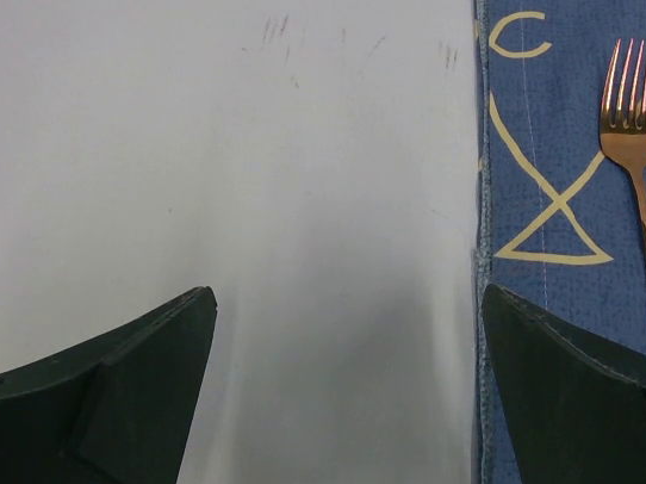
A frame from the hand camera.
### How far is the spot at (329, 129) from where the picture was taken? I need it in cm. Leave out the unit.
21.7

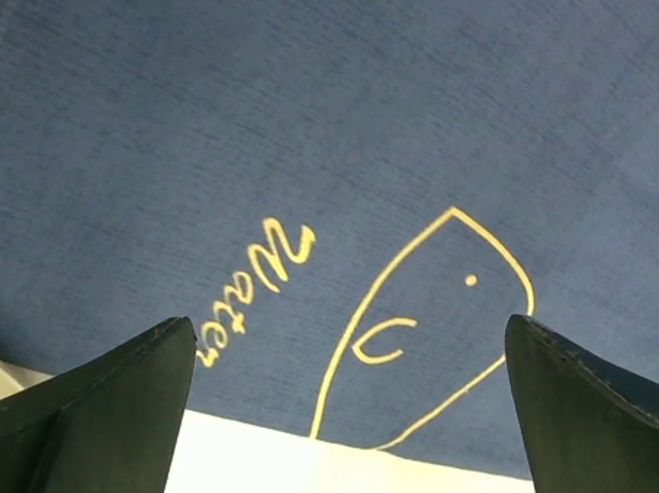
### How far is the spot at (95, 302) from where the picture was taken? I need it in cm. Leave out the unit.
24.8

